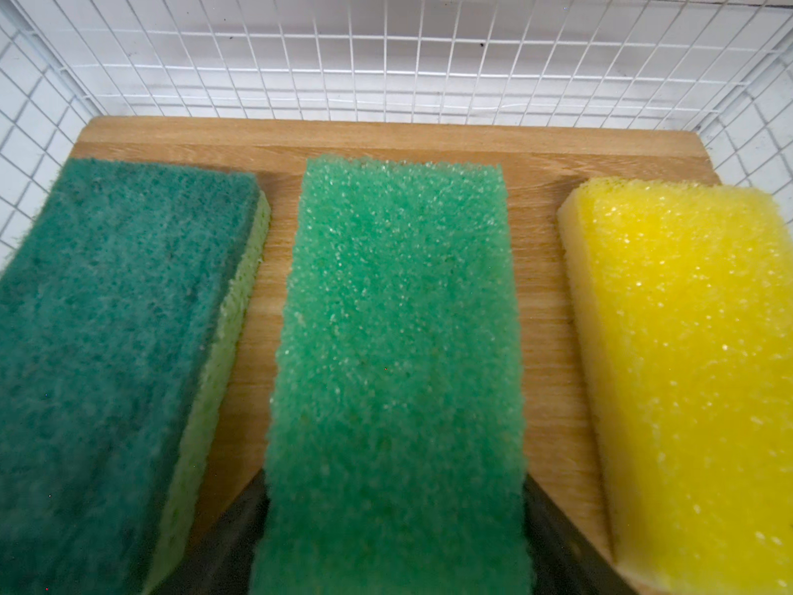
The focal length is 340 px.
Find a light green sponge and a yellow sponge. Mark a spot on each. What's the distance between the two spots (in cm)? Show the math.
Light green sponge: at (394, 361), depth ≈ 9.1 cm
Yellow sponge: at (708, 371), depth ≈ 9.4 cm
Difference in the image plane ≈ 8.9 cm
Depth difference = 9.4 − 9.1 = 0.3 cm
Distance = √(difference in the image plane² + depth difference²) = √(8.9² + 0.3²) = 8.9 cm
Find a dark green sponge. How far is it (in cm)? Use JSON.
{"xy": [85, 361], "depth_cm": 9.1}
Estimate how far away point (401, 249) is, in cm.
10.5
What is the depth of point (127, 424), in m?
0.085
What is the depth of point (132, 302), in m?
0.098
